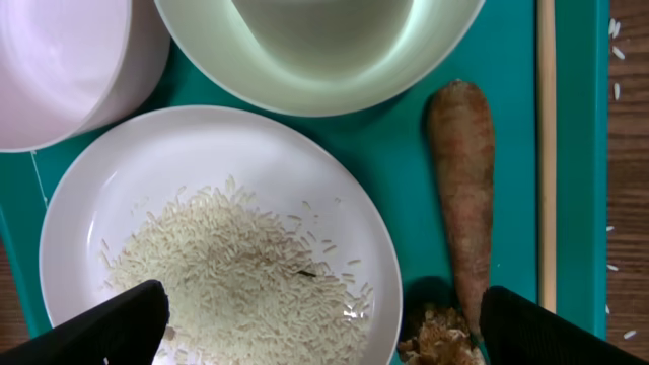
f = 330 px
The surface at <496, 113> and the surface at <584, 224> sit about 0.065 m from each other.
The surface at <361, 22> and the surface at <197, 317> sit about 0.179 m from each other.
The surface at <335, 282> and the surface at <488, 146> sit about 0.099 m from each other.
